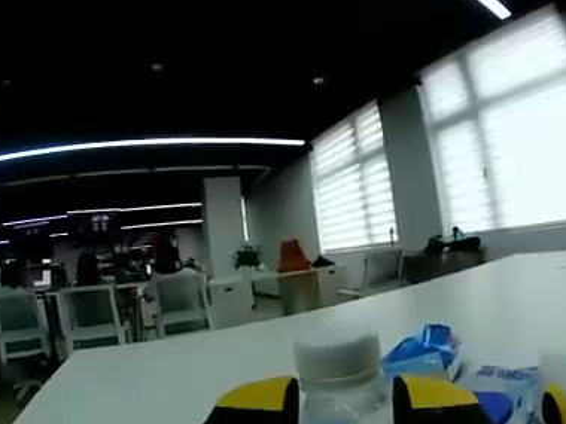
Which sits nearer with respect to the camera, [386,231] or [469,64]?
[469,64]

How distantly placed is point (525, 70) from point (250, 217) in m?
5.129

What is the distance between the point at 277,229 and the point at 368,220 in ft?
6.993

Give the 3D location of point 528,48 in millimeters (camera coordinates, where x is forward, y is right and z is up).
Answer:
(1744, 1908, 1434)

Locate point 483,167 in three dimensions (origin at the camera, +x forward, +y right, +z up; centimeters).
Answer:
(231.5, 171.3, 41.8)

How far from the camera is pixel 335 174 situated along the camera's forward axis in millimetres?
4464

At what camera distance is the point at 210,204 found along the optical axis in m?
5.199

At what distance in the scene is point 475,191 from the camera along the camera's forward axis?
240.5 cm

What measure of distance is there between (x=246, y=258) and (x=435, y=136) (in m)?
2.625

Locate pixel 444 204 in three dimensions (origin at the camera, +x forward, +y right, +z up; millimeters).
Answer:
(2734, 1536, 84)

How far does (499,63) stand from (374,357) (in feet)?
9.726

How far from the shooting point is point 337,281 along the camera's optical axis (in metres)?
3.356

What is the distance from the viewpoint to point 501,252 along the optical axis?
213.4 cm

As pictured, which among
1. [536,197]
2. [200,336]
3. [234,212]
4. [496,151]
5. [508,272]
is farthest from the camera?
[234,212]

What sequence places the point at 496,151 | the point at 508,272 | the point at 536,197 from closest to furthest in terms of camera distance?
1. the point at 508,272
2. the point at 536,197
3. the point at 496,151

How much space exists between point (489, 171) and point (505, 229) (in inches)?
20.99

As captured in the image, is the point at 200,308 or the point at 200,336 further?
the point at 200,308

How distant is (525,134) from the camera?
6.241ft

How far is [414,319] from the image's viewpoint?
69.7 centimetres

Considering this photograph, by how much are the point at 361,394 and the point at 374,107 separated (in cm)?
397.0

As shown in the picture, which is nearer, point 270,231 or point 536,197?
point 536,197

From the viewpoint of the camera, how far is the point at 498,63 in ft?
6.721

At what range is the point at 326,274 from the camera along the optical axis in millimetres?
3339
